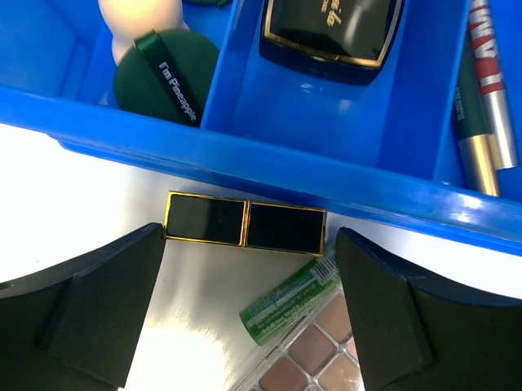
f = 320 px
right shift needed to reach the peach sponge at (139, 20)? no
Are my finger tips less than 3 centimetres off from the dark green round compact at (167, 77)? no
From the tips of the fingers, how far is it to the brownish palette at (314, 362), in centimeters? roughly 7.5 centimetres
What's the remaining forward stroke to the dark square compact at (330, 28), in centimeters? roughly 8.2 centimetres
Looking at this frame, should the TCP go left to align with the green tube at (289, 303)? no
With 4 centimetres more along my pointing direction, would I still be short of the peach sponge at (139, 20)? yes
The blue tray at (326, 167): nearer than 4 centimetres to the end effector's fingertips? no
If the jaws kept going straight ahead, would they pass within 4 centimetres of the dark square compact at (330, 28)? no
